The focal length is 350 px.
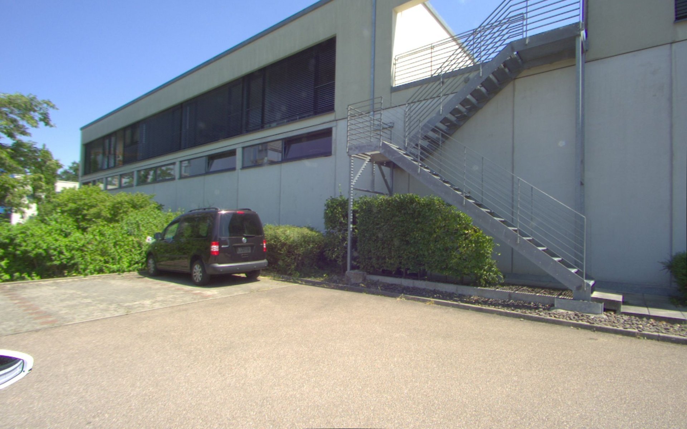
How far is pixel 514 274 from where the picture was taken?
853 centimetres

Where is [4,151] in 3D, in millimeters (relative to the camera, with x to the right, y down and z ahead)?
(-10608, -2097, 10980)

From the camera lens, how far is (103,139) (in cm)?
2782

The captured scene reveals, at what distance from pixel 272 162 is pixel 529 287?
10.6m

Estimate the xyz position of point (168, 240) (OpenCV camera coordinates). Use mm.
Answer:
(-4868, 513, 9729)

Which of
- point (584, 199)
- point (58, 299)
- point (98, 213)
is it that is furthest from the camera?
point (98, 213)

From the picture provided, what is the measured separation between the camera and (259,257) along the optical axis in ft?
29.9

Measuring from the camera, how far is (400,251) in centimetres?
799

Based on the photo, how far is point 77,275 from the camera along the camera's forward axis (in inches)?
386

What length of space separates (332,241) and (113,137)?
25.4 metres

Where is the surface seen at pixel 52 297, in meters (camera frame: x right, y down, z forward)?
(-5.83, 1.47, 7.01)

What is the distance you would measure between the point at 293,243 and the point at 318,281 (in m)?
1.46

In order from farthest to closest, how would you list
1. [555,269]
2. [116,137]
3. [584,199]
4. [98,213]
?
[116,137] → [98,213] → [584,199] → [555,269]

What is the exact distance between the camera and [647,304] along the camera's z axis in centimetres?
619

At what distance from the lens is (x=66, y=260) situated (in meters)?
9.41

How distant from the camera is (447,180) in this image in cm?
820

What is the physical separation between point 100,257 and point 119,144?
1950cm

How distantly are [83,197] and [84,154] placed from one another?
12.8 meters

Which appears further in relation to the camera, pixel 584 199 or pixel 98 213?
pixel 98 213

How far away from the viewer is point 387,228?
8.07 metres

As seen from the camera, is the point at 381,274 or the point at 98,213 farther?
the point at 98,213

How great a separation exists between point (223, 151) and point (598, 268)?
15079 millimetres

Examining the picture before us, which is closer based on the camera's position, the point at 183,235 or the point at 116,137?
the point at 183,235
